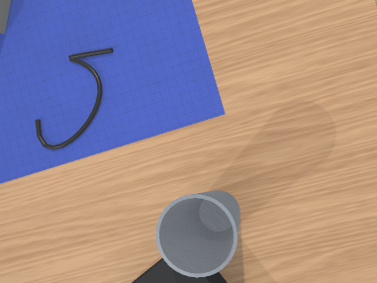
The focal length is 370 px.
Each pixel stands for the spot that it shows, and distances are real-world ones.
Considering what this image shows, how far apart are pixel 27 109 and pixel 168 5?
19.5 centimetres

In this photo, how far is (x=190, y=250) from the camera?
0.324 metres

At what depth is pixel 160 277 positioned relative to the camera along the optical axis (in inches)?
14.15

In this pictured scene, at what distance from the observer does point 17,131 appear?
44.3 centimetres

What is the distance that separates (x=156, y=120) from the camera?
1.318ft

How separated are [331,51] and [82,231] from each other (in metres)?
0.329

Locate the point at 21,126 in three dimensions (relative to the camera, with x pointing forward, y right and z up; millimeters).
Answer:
(441, -184, 16)

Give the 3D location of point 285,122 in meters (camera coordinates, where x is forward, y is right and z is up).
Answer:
(0.367, 0.099, 0.020)

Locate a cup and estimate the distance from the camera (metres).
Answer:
(199, 233), 0.363 metres

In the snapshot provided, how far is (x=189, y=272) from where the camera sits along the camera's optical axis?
0.288 meters

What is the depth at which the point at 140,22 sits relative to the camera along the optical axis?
0.406 meters

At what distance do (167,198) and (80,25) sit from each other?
0.690 ft

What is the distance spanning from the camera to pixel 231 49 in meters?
0.382

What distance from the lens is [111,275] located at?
41.4cm
